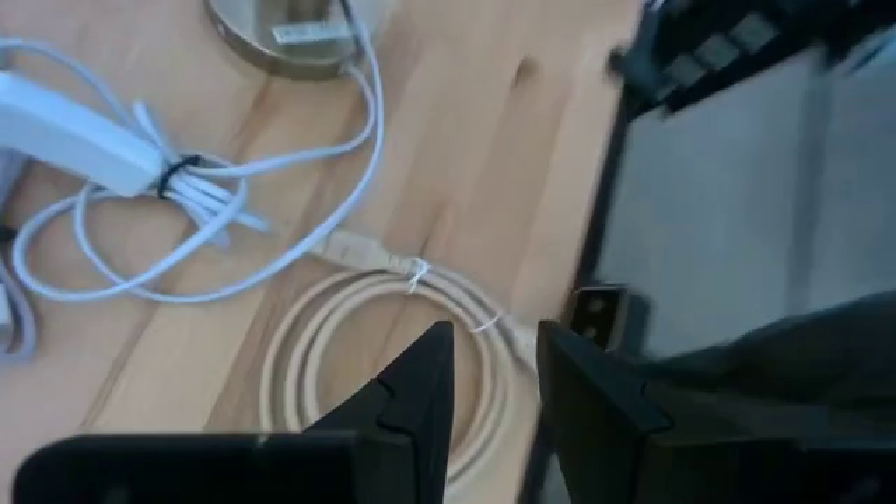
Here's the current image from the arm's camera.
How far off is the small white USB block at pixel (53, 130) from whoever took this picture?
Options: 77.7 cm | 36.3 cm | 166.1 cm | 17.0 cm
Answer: 17.0 cm
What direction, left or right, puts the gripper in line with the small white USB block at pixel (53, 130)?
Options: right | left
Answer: left
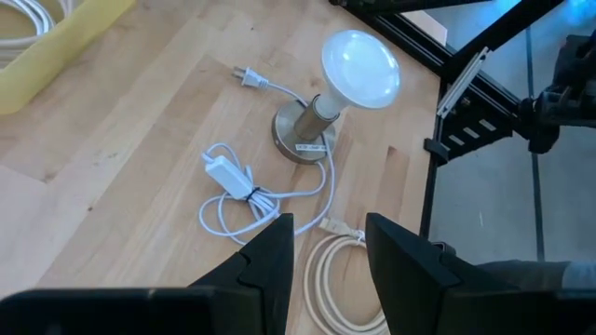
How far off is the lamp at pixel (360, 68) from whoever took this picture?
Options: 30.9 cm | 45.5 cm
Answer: 30.9 cm
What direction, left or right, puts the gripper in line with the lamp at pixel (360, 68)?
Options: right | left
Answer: right
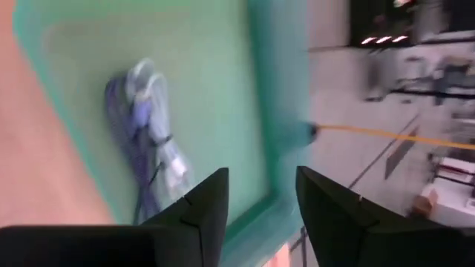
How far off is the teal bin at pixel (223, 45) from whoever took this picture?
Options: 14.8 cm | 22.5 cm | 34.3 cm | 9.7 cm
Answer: 22.5 cm
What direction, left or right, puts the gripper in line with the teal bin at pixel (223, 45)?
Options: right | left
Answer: left
